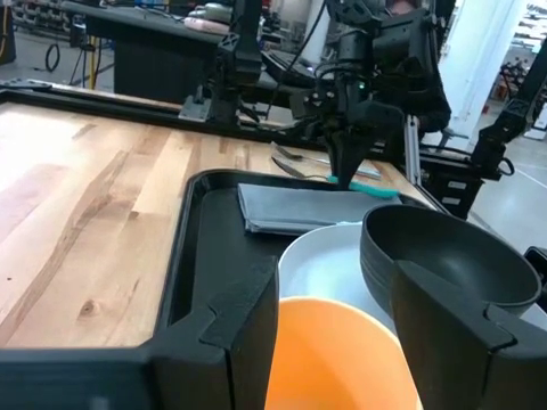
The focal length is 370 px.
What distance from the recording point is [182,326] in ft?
0.219

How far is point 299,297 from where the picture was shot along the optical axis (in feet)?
0.694

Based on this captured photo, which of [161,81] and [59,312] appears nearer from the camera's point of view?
[59,312]

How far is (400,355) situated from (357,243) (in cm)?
24.1

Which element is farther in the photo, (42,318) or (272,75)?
(272,75)

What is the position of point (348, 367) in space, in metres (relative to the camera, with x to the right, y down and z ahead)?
(0.044, 0.094, 0.210)

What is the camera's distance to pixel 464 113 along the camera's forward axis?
11.615ft

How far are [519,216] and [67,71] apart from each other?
4275 mm

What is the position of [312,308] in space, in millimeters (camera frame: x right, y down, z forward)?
(23, 60, 212)

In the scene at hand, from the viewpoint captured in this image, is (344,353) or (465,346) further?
(344,353)

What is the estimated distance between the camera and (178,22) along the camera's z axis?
1.089 m

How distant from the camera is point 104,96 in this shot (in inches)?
30.12

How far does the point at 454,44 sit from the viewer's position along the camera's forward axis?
3.384m

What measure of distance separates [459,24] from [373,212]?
3803mm

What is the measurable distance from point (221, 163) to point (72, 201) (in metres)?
0.239

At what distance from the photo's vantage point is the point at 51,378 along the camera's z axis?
1.46 inches

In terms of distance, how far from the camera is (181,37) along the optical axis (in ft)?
3.290

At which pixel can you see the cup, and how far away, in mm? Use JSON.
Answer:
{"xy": [333, 352], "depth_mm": 214}
